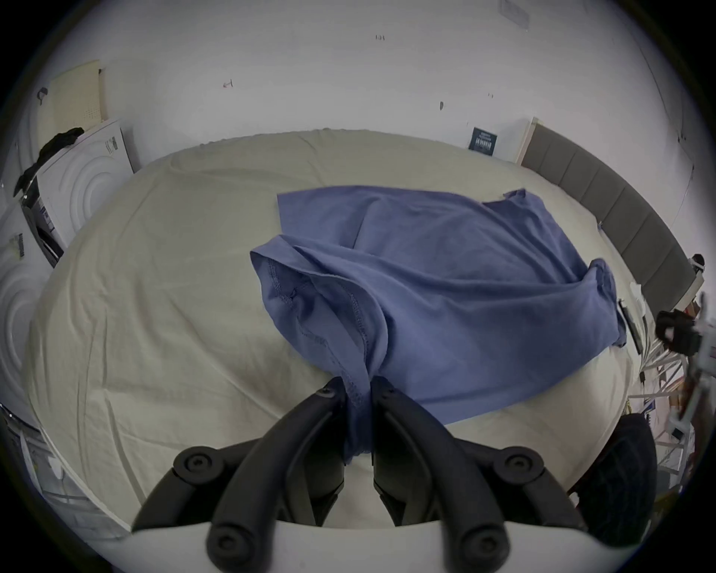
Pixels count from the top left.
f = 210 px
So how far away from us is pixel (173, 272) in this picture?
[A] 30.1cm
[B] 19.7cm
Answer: [B] 19.7cm
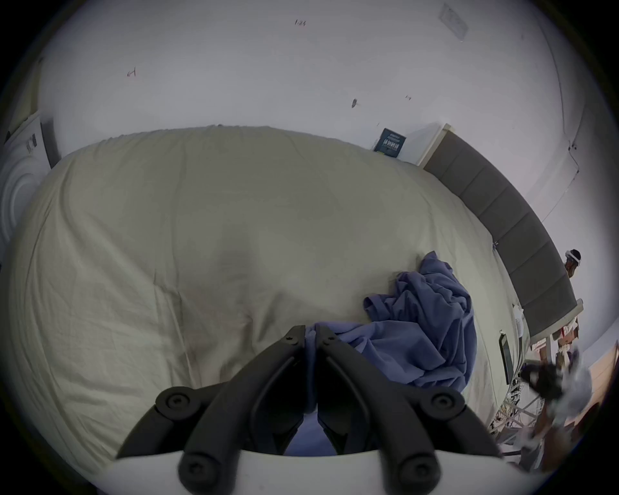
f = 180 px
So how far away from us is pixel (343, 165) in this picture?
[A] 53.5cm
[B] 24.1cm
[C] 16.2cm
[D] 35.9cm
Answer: [A] 53.5cm
